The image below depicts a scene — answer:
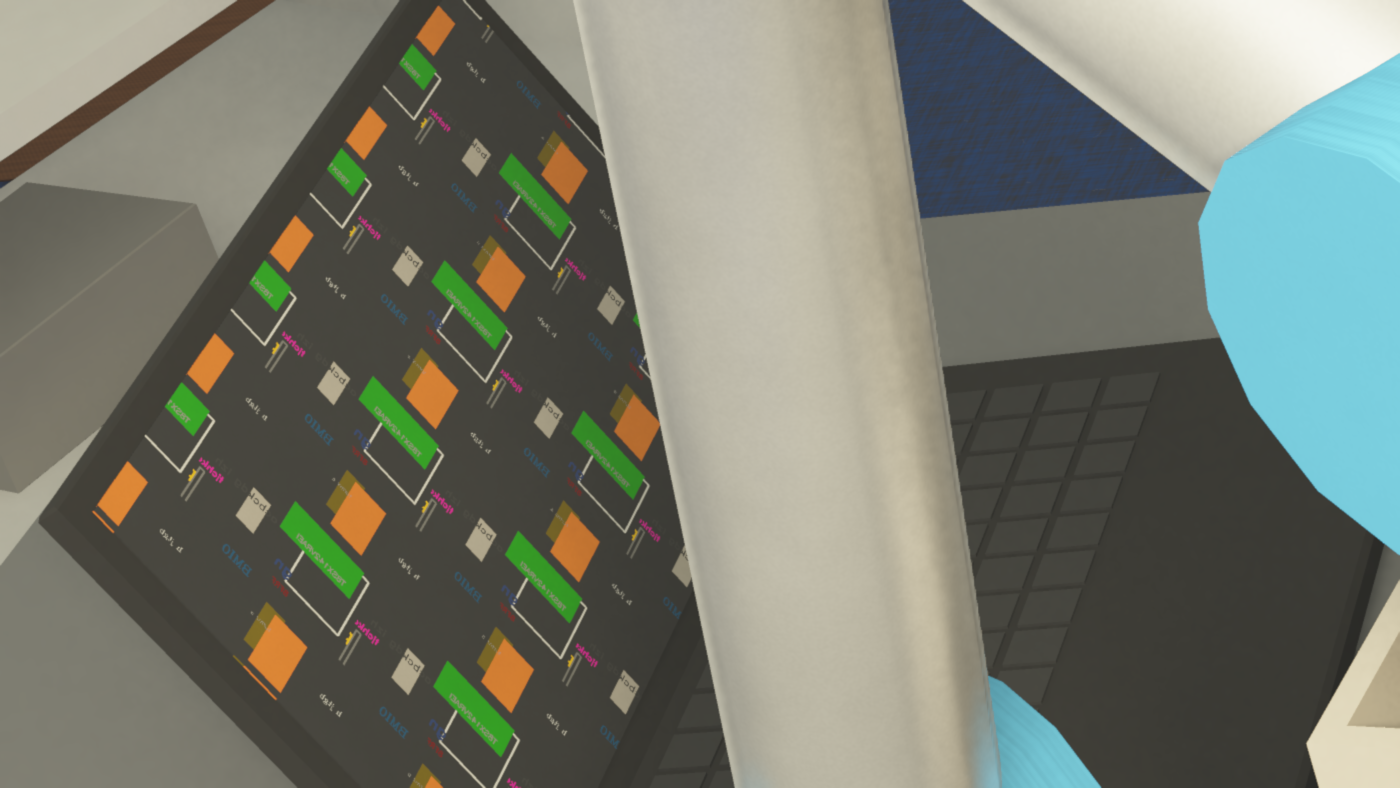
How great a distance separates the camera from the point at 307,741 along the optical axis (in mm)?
1149

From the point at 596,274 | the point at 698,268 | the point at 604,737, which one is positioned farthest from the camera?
the point at 596,274

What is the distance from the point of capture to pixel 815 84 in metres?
0.695

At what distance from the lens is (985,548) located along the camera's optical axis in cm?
129.0

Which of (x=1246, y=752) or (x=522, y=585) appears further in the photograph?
(x=522, y=585)

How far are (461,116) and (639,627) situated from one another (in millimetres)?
170

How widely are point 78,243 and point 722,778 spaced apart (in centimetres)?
79.0

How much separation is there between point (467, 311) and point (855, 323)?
56.3 cm

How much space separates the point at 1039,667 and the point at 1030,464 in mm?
108

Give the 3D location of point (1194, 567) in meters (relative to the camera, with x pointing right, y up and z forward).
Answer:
(0.142, -0.050, 1.248)

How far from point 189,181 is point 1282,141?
160.0 cm

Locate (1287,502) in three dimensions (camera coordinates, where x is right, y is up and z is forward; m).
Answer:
(0.170, -0.031, 1.262)

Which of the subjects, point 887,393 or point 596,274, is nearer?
point 887,393

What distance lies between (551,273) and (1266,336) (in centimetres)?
75.9

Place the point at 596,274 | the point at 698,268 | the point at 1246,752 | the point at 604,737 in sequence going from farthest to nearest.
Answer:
the point at 596,274 > the point at 604,737 > the point at 1246,752 > the point at 698,268

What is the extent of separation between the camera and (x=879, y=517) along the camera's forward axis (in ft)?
2.477

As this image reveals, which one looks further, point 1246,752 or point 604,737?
point 604,737

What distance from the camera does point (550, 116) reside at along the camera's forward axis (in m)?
1.359

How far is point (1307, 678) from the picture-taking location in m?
1.185

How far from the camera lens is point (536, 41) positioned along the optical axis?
2.130 meters

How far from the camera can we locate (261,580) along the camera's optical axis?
116.3 cm

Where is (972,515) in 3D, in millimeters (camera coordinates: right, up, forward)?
(82, -36, 1306)

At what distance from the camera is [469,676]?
3.964 ft
